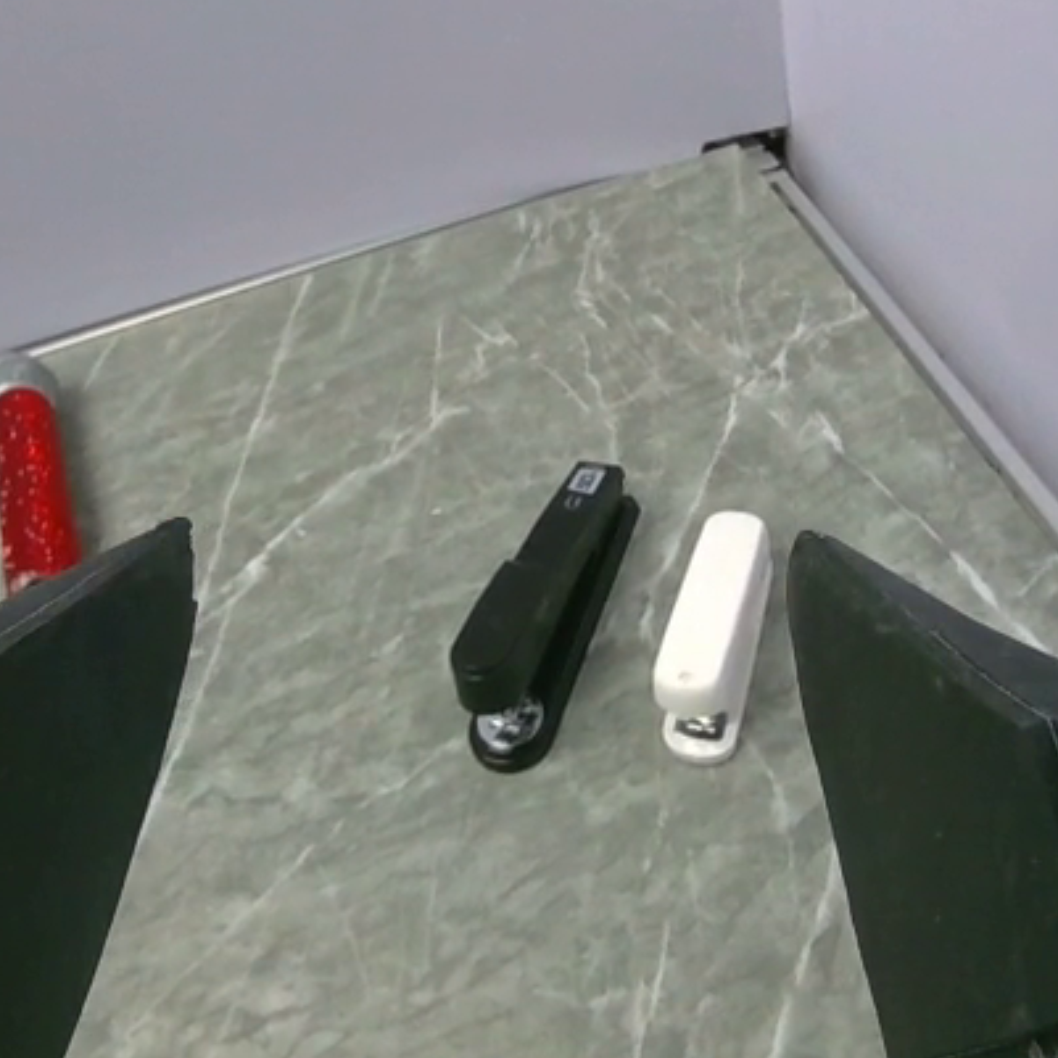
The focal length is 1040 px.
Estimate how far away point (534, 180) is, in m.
0.773
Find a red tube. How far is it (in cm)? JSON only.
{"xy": [14, 391], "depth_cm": 66.3}
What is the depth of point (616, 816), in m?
0.412
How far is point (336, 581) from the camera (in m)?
0.536
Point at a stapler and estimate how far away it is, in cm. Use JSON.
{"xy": [518, 650], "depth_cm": 42.2}
